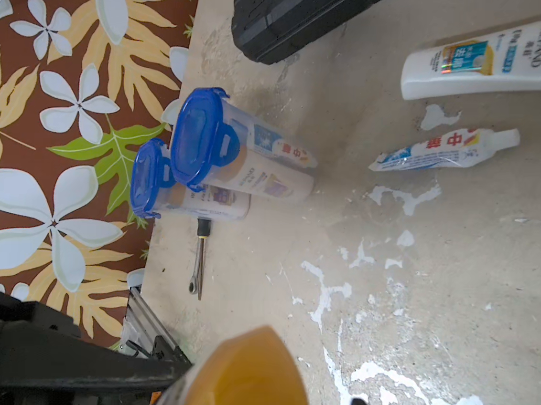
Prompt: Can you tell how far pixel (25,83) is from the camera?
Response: Approx. 583 millimeters.

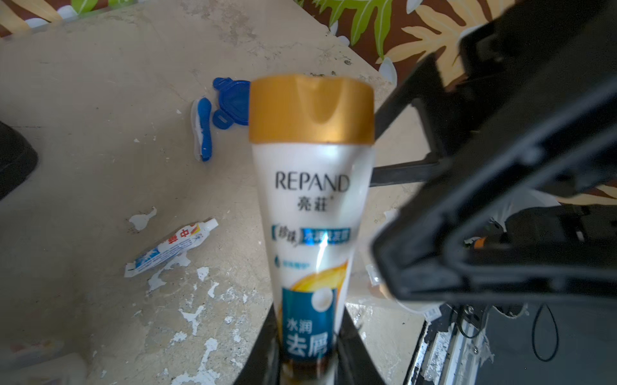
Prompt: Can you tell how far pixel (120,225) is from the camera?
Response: Approx. 259 millimeters.

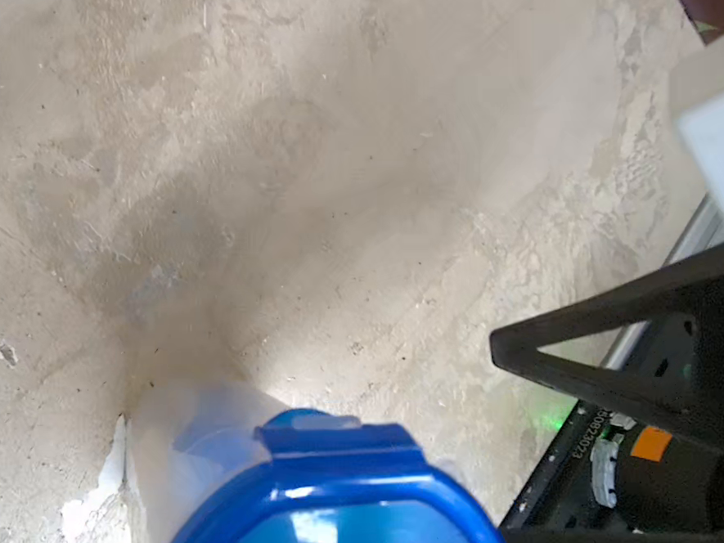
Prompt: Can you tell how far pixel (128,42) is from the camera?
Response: Approx. 230 millimeters.

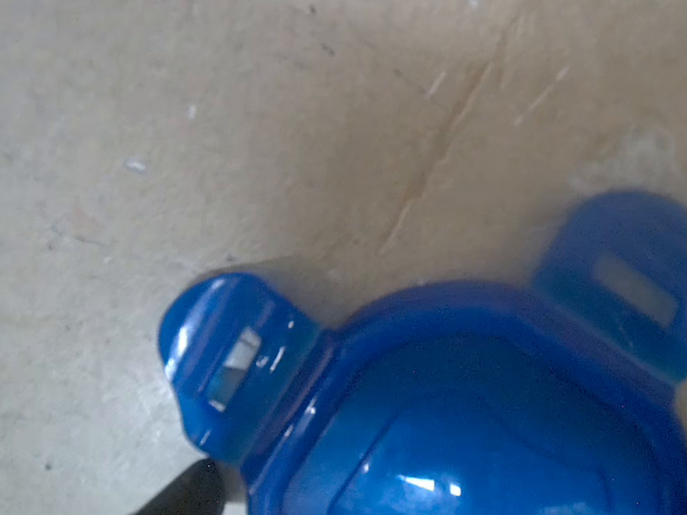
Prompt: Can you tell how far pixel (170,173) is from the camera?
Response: Approx. 90 millimeters.

